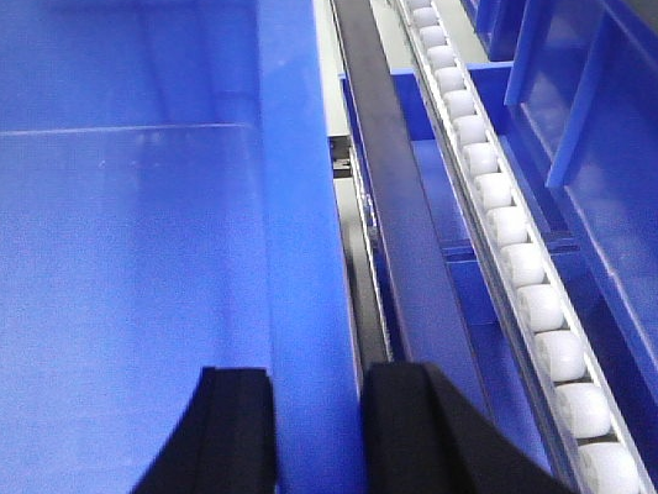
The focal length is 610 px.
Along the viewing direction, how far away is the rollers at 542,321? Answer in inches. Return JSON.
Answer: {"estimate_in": 15.2}
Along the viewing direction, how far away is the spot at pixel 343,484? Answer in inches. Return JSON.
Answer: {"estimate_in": 4.5}
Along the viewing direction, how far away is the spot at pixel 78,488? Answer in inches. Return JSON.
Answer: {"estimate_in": 10.1}
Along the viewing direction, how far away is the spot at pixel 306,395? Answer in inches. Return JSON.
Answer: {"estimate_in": 4.8}
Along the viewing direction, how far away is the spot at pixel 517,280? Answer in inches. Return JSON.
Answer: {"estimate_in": 16.2}
